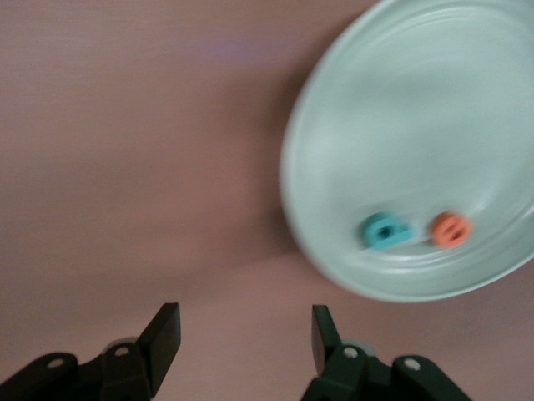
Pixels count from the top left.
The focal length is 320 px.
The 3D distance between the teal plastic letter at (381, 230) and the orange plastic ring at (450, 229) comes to 4.9 cm.
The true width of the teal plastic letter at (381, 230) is 3.0 cm.
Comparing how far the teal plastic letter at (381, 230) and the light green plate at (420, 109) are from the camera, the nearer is the light green plate.
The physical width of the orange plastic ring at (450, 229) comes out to 2.8 cm.
